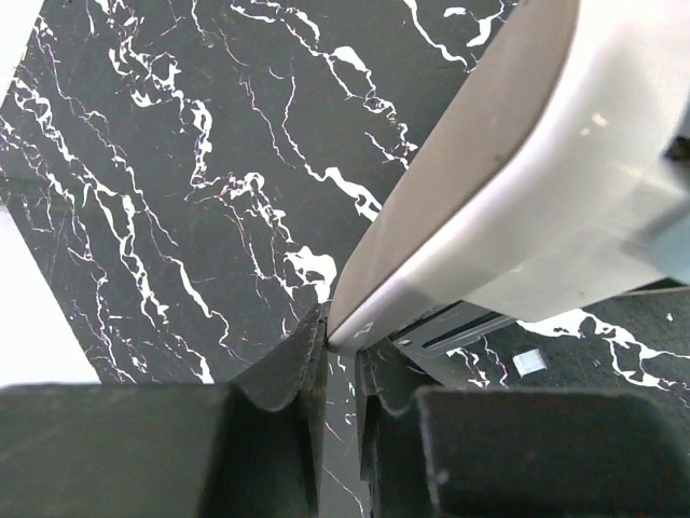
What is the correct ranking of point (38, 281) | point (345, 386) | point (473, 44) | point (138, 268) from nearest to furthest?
point (473, 44) → point (345, 386) → point (138, 268) → point (38, 281)

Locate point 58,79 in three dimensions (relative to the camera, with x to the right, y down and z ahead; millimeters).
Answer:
(-279, -178, 403)

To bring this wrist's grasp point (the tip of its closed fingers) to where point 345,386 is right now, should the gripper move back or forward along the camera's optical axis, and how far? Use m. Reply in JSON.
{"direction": "forward", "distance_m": 0.107}

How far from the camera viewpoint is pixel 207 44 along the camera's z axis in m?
0.309

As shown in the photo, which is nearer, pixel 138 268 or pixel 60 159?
pixel 138 268

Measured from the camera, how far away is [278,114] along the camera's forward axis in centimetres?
27.9

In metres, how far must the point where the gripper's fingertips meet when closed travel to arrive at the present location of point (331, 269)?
0.113

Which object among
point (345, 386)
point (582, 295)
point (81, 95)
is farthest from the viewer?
point (81, 95)

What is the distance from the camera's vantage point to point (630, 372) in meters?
0.188

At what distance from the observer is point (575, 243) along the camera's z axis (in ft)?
0.240

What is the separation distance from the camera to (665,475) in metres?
0.030

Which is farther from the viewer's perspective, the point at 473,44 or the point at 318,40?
the point at 318,40

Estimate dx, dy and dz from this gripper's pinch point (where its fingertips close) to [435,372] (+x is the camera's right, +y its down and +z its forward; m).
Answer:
(0.051, 0.041, 0.082)

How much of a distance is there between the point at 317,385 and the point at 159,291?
0.922 feet

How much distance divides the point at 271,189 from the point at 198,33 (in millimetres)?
140

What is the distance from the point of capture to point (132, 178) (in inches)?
13.84

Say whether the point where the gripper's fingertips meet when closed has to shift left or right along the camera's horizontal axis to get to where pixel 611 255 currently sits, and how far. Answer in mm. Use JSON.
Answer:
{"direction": "right", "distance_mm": 50}

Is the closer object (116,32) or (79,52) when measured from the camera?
(116,32)

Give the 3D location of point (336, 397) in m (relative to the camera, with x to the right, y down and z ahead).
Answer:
(-0.006, 0.083, 0.260)

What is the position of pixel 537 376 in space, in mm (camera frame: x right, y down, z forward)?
(94, 56, 206)

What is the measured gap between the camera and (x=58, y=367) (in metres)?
0.398

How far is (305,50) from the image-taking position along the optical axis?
0.878ft

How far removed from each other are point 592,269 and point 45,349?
1.565 feet

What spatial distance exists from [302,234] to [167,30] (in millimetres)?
209

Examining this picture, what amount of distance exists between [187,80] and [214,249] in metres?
0.133

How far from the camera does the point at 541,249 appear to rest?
0.243 ft
